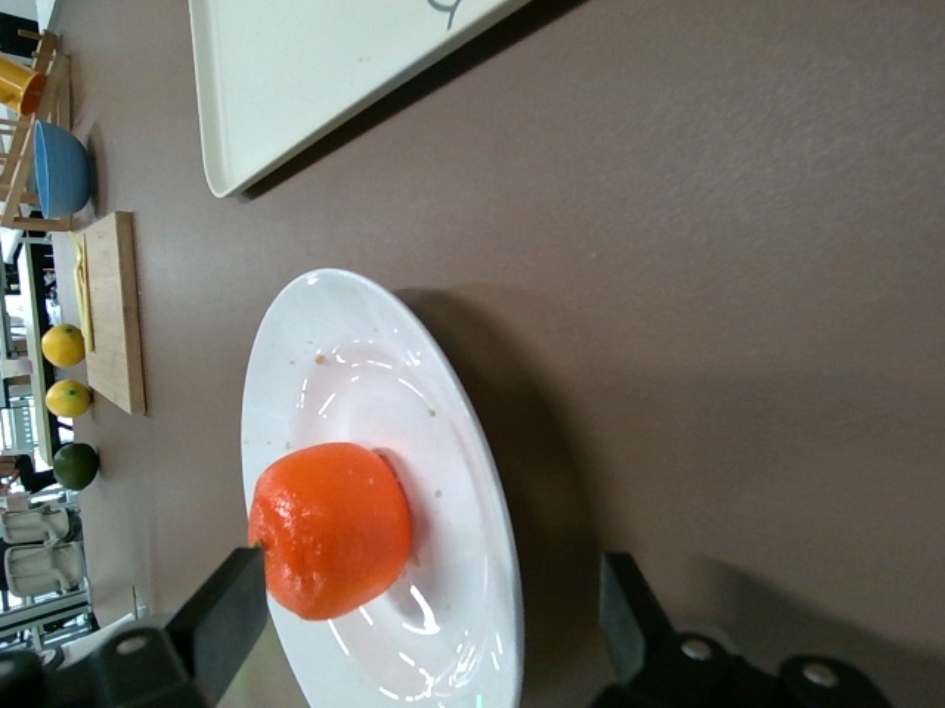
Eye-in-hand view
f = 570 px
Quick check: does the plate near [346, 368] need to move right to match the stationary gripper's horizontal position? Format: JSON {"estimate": true}
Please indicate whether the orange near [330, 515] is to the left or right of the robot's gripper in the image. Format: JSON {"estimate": "left"}
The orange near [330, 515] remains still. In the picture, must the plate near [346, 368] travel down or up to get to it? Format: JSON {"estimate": "down"}
